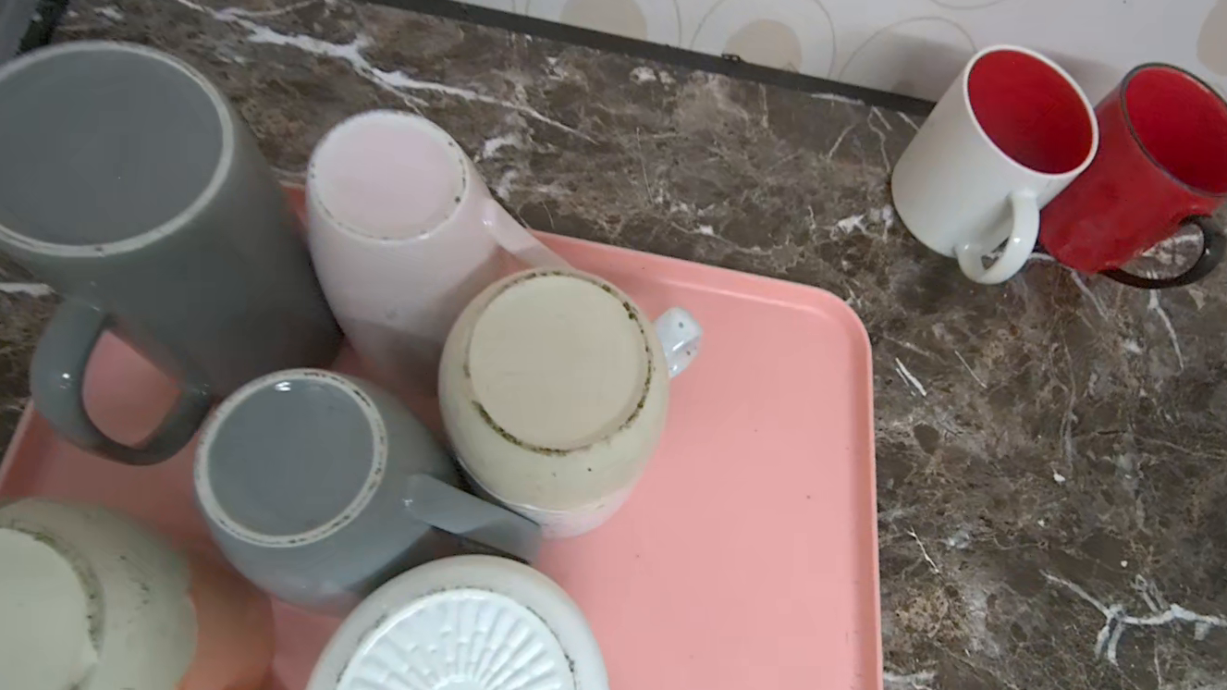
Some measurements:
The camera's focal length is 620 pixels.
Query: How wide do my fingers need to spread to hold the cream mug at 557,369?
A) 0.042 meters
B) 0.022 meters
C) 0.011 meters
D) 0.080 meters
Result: D
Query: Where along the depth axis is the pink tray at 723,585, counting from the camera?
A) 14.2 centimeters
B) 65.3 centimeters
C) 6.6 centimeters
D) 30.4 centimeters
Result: D
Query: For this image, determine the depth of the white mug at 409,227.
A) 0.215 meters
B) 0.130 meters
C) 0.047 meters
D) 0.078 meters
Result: A
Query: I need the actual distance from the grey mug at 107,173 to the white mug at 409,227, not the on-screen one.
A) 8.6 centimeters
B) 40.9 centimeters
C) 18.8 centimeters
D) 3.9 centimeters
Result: A
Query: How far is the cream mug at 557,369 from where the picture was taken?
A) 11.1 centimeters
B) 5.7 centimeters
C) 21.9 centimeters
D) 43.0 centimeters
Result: C
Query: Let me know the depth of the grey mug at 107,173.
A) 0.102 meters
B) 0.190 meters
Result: B
